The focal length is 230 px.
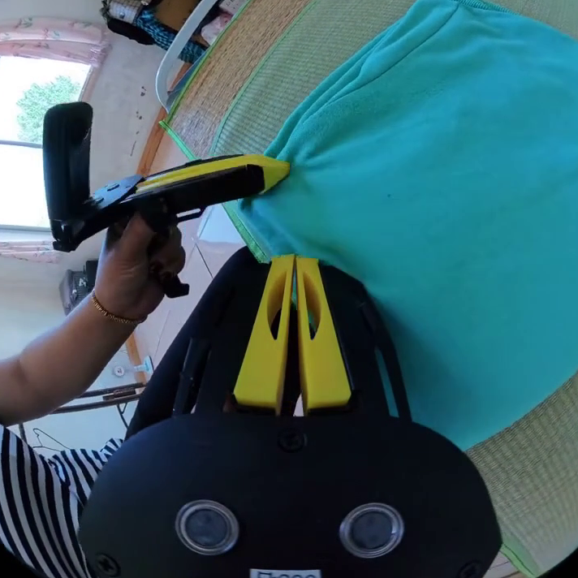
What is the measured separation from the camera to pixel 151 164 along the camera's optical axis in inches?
94.80

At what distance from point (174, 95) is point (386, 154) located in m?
0.725

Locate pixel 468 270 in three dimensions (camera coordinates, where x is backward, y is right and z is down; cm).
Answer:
(-13.5, 13.0, -1.0)

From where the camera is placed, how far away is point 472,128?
4.50 inches

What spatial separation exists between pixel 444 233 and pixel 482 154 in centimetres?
7.2

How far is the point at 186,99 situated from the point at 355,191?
0.631 meters

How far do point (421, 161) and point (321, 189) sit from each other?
0.098m

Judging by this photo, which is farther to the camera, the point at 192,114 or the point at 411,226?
the point at 192,114

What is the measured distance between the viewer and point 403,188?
159 mm

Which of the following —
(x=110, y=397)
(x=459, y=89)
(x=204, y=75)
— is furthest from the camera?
(x=110, y=397)

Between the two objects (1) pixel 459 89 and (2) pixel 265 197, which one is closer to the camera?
(1) pixel 459 89

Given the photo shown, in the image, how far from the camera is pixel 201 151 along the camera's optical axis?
0.396 metres

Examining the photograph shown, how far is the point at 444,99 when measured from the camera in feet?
0.401

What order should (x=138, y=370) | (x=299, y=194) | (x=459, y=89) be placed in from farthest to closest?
1. (x=138, y=370)
2. (x=299, y=194)
3. (x=459, y=89)

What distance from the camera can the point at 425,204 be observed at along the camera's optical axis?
0.492ft

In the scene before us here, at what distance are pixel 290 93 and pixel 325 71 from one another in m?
0.062

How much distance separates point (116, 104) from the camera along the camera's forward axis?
164.2 centimetres

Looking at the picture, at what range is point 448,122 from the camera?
0.125 m

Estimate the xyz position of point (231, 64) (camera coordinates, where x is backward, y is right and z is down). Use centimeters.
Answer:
(-34.8, -13.5, -50.0)

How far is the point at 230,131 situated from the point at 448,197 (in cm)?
36.2

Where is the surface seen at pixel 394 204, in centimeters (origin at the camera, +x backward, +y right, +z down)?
(-16.6, 8.6, -6.7)

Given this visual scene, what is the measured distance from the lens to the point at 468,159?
12.3 centimetres

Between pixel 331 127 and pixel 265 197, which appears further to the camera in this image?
pixel 265 197
